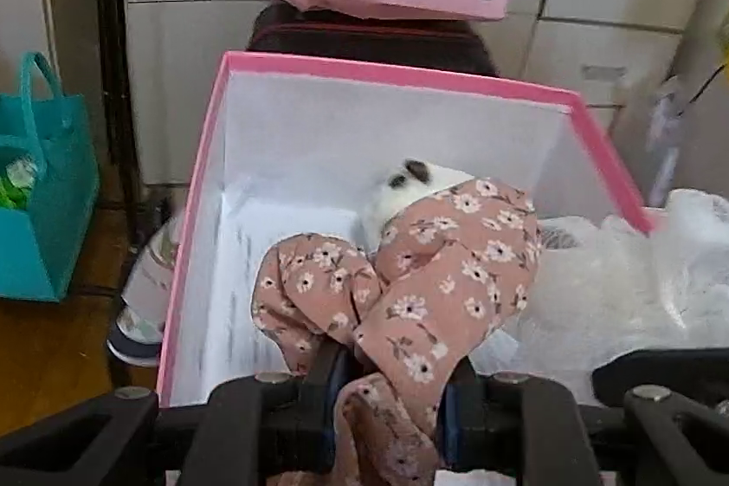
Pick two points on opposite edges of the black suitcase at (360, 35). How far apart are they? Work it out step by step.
Physical size: about 34.3 cm
Edge pixels: (253, 24), (487, 50)
Apparent size = sqrt((487 - 253)^2 + (50 - 24)^2) = 235 px
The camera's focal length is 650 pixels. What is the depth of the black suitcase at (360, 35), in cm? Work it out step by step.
Depth = focal length * physical size / apparent size = 650 * 34.3 / 235 = 94.9 cm
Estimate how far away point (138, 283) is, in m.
0.51
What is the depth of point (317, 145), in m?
0.37
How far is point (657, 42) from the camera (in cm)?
119.1
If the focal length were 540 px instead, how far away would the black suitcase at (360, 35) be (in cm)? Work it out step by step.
Depth = focal length * physical size / apparent size = 540 * 34.3 / 235 = 78.8 cm
